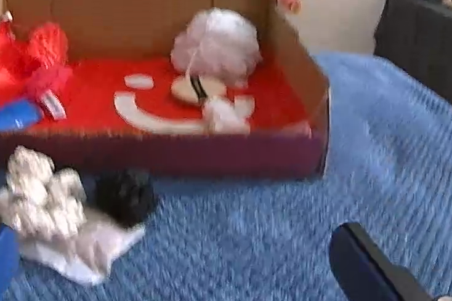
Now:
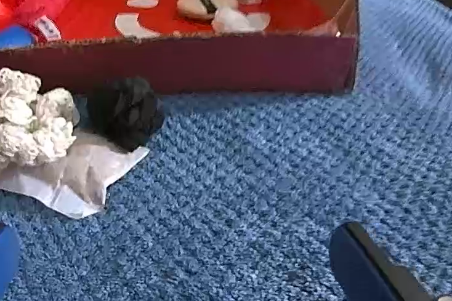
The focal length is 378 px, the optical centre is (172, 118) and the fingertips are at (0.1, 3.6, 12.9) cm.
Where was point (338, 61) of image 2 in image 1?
[310, 154]
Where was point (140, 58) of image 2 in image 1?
[140, 149]
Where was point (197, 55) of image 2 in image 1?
[189, 150]
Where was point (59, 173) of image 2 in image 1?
[71, 246]
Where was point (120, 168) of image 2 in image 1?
[122, 243]
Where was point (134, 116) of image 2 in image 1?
[134, 202]
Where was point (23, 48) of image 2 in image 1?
[36, 131]
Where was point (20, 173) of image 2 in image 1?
[37, 244]
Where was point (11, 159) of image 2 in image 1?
[31, 234]
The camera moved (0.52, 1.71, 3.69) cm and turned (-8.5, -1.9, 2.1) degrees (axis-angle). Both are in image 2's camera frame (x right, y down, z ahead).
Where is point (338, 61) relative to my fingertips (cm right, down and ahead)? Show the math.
In image 1: (310, 154)
Lens distortion: too large to triangulate
Estimated depth ≈ 19.3 cm
Right of the camera ≈ 9.2 cm
Down from the camera ≈ -3.2 cm
From the fingertips = (right, down, depth) − fingertips = (9.2, -3.2, 19.3) − (0.1, 3.6, 12.9) = (9.1, -6.8, 6.4) cm
Is that point where the fingertips would close? no
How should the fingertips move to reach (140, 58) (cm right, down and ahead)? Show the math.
In image 1: (140, 149)
Lens distortion: small
Without the rotation = (140, 149) rotated by (8.5, 1.9, -2.1) degrees = (153, 94)
Parallax in y = 94 − 58 = 36 px
Pixels from centre = 94 − 118 = -24 px
Depth = (focal length × move down − pixels from centre × move ahead) ÷ parallax = (378 × 1.71 − (-24) × 3.69) ÷ 36 = (646.38 − (-88.56)) ÷ 36 = 734.94 ÷ 36 = 20.4 cm
Right of the camera = (x − centre x) × depth ÷ focal length = (140 − 172) × 20.4 ÷ 378 = -1.7 cm
Down from the camera = (y − centre y) × depth ÷ focal length = (58 − 118) × 20.4 ÷ 378 = -3.2 cm
From the fingertips = (right, down, depth) − fingertips = (-1.7, -3.2, 20.4) − (0.1, 3.6, 12.9) = (-1.8, -6.8, 7.5) cm
Is that point where the fingertips would close? no
